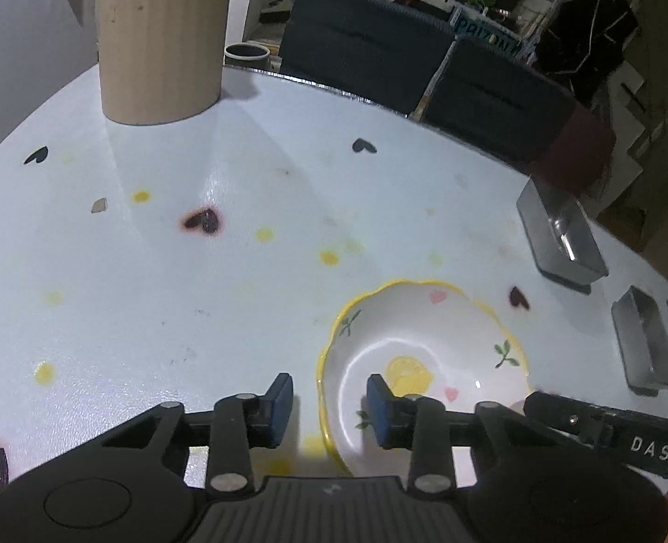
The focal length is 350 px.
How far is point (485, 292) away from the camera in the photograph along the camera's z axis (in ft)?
0.966

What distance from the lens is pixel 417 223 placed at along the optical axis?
31.7 cm

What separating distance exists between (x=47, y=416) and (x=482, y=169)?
20.23 inches

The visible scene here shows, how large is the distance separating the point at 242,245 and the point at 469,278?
196 millimetres

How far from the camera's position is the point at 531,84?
26.56 inches

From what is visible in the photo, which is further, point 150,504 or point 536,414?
point 536,414

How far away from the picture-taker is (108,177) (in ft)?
0.825

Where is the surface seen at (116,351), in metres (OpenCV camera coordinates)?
(-0.135, 0.047, 0.181)

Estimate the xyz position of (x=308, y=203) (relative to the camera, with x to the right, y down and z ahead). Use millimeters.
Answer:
(-21, -58, 292)

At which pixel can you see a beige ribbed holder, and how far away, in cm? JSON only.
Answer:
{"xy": [162, 46], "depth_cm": 23.8}

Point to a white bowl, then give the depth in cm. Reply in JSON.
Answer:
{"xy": [425, 335], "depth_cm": 22.8}

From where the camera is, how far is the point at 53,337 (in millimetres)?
170

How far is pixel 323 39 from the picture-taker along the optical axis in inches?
27.66

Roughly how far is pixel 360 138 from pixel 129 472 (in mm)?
379

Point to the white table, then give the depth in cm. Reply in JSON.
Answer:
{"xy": [169, 288], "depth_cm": 21.4}

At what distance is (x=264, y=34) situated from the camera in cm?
169.2

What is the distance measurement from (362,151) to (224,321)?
239 millimetres

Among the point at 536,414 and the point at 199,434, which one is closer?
the point at 199,434

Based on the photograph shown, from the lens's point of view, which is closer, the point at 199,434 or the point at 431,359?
the point at 199,434

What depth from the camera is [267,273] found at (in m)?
0.242
